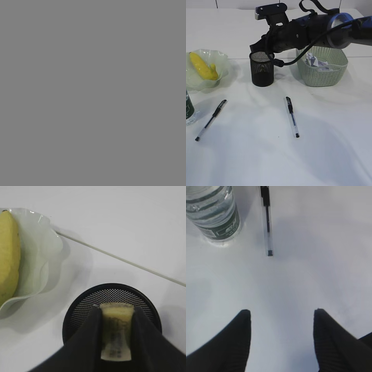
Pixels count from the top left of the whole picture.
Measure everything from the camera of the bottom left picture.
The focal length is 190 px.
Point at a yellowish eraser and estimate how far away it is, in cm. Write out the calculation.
Position in the image: (116, 331)
Endpoints: (116, 302), (116, 361)
Size in pixels = 361 - 302 = 59 px
Real size ≈ 3.3 cm
Distance from the camera = focal length · real size / size in pixels = 190 · 3.3 / 59 = 10.6 cm
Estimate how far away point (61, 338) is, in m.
0.258
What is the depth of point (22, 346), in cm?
25.2
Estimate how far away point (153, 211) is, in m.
0.423
